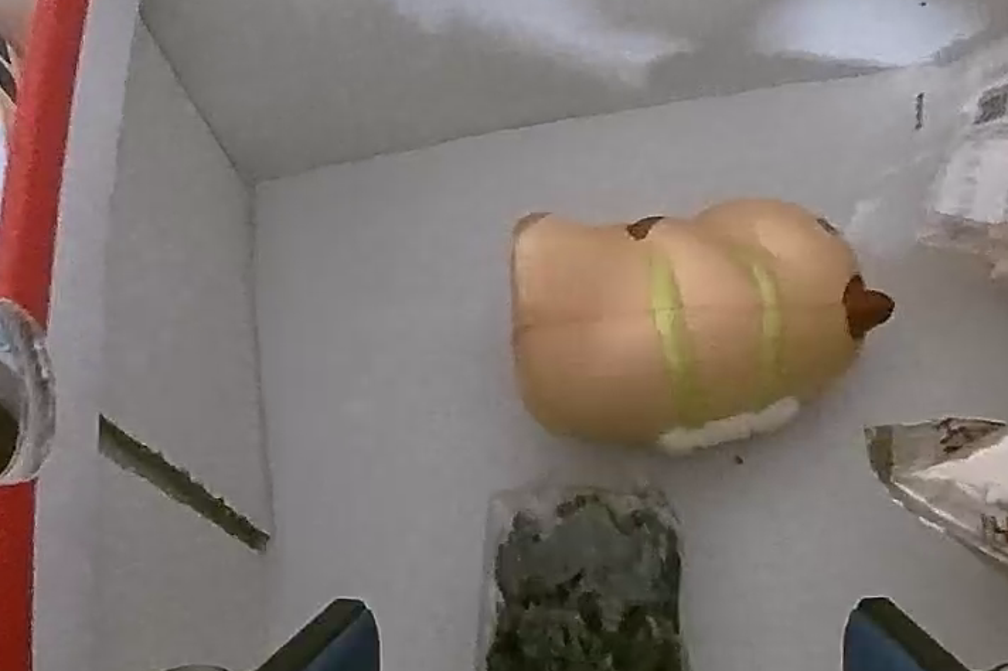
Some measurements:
Q1. Is the plush toy at pixel column 685, row 312 too wide to grasp if the fingers open to 2 cm? True or false?
A1. True.

Q2. Which is it in the photo: is the white box at pixel column 169, row 160 up or down from the plush toy at pixel column 685, row 312?
A2. Up.

Q3. The white box at pixel column 169, row 160 is the target. Which way does the plush toy at pixel column 685, row 312 have to move in the image to reach it, right or left?
A3. Left.

